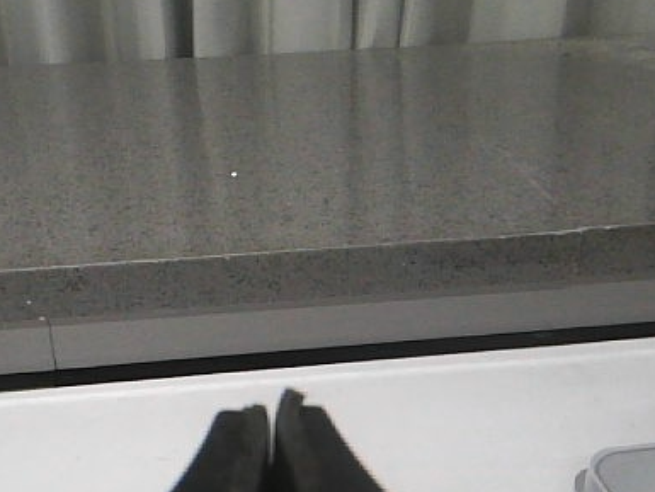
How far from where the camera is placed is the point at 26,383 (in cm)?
56.9

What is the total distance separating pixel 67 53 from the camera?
109.9 cm

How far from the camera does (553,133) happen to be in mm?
785

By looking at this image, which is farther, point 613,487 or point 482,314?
point 482,314

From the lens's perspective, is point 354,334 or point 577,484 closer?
point 577,484

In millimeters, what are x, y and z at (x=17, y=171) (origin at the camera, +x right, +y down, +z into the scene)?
(-266, -64, 703)

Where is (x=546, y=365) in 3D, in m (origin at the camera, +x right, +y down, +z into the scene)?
(0.155, 0.085, 0.606)

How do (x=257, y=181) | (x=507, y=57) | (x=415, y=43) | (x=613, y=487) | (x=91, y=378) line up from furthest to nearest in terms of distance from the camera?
(x=415, y=43) → (x=507, y=57) → (x=257, y=181) → (x=91, y=378) → (x=613, y=487)

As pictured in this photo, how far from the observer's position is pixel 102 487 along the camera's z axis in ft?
1.576

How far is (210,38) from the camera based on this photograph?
1.113 m

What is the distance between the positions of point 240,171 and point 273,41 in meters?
0.486

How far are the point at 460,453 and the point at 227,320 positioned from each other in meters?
0.179

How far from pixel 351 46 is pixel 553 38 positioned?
0.279 metres

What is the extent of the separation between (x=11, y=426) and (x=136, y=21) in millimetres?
705

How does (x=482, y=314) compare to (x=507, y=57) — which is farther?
(x=507, y=57)

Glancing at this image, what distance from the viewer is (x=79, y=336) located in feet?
1.839

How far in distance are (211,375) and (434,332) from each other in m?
0.164

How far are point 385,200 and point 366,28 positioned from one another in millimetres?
564

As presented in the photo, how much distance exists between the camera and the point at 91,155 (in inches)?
29.10

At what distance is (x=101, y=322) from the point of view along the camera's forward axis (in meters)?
0.559

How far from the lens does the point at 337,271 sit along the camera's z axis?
56.8 centimetres

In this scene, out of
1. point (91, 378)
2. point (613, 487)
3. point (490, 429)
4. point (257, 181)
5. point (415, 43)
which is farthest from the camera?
point (415, 43)

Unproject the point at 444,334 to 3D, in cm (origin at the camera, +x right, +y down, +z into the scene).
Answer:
(8.5, 6.4, 61.2)
